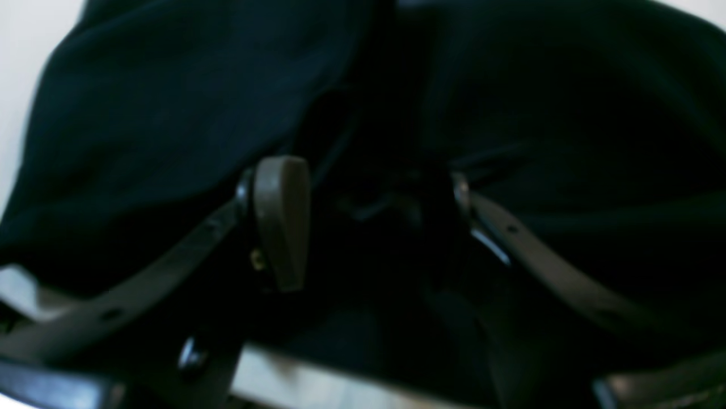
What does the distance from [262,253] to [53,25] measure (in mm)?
264

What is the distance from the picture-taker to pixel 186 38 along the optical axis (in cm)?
16.5

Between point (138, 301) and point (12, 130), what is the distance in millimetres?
255

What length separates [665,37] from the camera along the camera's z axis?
0.137 metres

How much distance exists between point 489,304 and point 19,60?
1.077 feet

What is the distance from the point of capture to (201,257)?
0.228 feet

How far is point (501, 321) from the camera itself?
7.5 centimetres

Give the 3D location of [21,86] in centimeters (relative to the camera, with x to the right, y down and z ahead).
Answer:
(-23.4, -8.1, 20.8)

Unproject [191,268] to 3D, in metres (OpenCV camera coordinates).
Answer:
(-0.036, 0.013, 0.066)

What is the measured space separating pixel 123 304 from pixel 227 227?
30 mm

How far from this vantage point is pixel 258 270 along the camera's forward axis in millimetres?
91

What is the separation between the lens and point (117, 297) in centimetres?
5.7

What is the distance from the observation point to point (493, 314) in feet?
0.257

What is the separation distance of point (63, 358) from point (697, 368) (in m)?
0.088

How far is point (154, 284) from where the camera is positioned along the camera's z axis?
6.1 centimetres

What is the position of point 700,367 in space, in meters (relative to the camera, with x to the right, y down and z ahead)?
(0.046, 0.022, 0.041)

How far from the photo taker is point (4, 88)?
0.690 ft

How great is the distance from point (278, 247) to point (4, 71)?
281 millimetres
